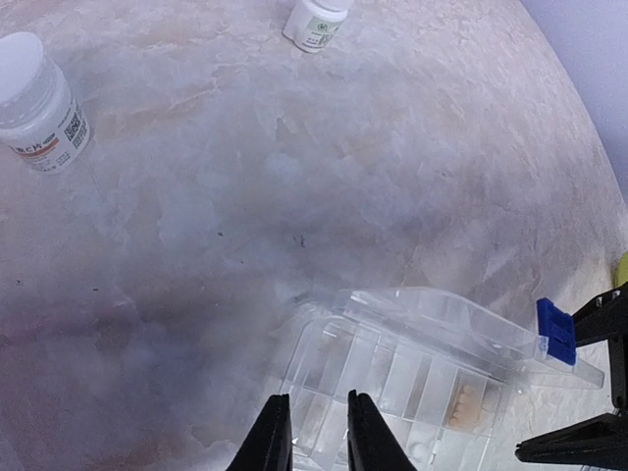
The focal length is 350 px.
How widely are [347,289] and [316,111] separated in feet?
0.314

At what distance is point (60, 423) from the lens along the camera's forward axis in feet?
0.315

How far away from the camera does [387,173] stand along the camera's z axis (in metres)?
0.188

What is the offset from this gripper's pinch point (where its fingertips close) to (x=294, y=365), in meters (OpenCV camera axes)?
(-0.010, 0.005, 0.047)

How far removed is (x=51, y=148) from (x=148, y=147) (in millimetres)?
46

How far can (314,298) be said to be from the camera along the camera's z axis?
0.153 meters

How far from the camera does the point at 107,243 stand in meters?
0.123

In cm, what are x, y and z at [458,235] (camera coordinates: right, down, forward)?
(8.8, 0.0, 20.0)

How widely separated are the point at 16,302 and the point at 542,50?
62.2 centimetres

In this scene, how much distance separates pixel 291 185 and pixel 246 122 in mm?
39

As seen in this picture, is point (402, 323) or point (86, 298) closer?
point (86, 298)

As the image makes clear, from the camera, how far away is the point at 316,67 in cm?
18.9

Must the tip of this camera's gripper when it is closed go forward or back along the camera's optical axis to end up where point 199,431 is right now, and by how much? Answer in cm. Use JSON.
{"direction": "forward", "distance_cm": 2.4}

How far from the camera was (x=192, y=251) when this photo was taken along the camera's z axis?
13.7 cm

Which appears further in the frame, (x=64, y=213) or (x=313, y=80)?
(x=313, y=80)

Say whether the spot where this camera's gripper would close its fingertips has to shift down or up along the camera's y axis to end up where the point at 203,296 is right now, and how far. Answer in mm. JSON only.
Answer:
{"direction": "up", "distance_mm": 26}

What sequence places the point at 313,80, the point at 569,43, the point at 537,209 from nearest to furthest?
the point at 313,80 → the point at 537,209 → the point at 569,43

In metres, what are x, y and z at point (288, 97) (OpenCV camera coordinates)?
(-0.014, -0.074, 0.175)

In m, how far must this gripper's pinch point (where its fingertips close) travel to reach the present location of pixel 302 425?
0.052

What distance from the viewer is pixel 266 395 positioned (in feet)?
0.438

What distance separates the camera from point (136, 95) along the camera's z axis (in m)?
0.141

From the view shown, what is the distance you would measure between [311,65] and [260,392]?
0.175 m

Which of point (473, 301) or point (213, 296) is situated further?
point (473, 301)

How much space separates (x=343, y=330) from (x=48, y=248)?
0.440 feet

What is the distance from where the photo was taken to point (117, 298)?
0.392ft

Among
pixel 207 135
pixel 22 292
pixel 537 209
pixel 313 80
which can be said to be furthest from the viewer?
pixel 537 209

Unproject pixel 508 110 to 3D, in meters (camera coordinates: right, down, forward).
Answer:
(0.179, -0.116, 0.272)
